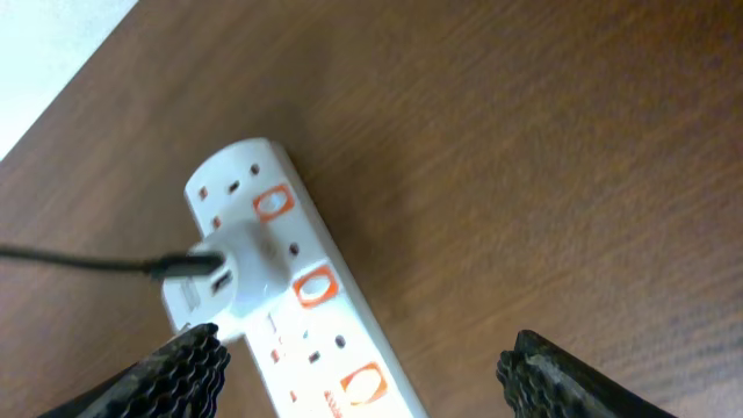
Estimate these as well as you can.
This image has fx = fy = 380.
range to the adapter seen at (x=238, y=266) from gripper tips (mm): 104
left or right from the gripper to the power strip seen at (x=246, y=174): left
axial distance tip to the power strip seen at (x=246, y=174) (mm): 141
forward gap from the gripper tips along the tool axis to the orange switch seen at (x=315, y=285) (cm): 9
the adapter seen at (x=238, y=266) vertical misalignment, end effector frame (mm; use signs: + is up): -28
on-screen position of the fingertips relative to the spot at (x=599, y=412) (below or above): above
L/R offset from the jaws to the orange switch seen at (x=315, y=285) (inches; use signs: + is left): 1
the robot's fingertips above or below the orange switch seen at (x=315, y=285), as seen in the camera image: below
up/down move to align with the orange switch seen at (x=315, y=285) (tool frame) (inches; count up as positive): -2
